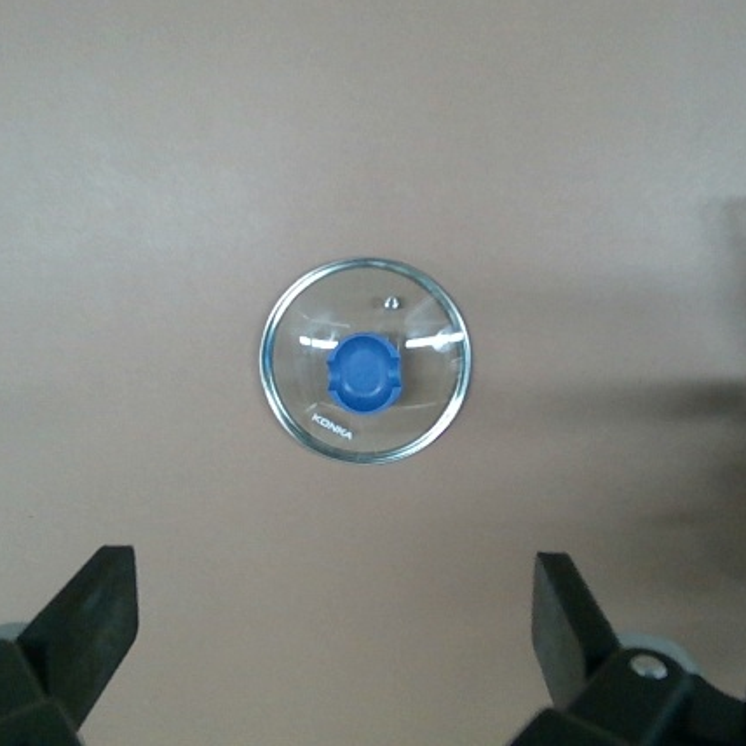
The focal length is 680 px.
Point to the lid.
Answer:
(368, 361)
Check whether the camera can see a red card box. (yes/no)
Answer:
no
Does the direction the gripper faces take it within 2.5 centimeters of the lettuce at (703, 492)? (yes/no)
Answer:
I can't tell, because I don't see any lettuce.
